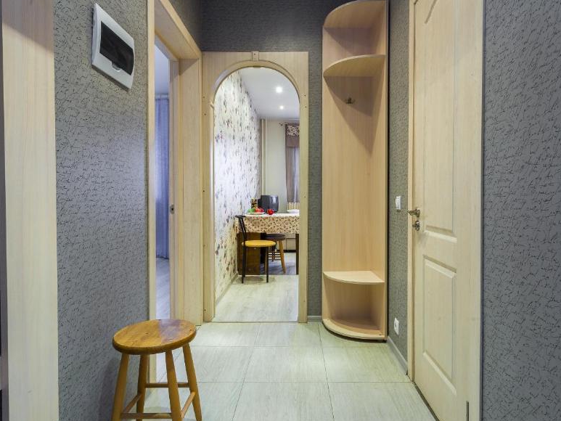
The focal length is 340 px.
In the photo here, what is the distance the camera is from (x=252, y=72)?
4870 millimetres

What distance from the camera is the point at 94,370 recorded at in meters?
1.44

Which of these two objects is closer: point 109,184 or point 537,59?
point 537,59

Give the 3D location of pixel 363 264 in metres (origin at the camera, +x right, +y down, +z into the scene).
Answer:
(0.71, 0.45, 2.84)

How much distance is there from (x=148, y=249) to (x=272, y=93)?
4.62 m

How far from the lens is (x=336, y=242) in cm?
284

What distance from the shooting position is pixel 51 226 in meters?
1.13

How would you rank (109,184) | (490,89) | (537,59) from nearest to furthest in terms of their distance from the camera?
1. (537,59)
2. (490,89)
3. (109,184)

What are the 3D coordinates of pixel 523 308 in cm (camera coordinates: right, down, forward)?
(74, 30, 100)

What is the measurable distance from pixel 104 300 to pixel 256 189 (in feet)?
19.4

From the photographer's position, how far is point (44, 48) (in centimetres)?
108

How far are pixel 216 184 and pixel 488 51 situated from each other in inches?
114

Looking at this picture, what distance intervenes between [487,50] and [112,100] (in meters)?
1.52

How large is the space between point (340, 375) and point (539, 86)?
1852 mm

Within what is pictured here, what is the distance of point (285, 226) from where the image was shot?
4.80 meters

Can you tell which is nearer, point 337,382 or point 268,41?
point 337,382

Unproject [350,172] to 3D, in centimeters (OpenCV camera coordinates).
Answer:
(59, -32, 281)

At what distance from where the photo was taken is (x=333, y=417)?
172 centimetres

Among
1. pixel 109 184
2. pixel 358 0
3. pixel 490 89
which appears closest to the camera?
pixel 490 89

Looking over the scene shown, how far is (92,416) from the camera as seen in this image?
1.44 metres

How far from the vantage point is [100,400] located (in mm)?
1490

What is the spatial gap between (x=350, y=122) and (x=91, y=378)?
238 centimetres

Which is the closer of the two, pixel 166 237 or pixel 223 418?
pixel 223 418
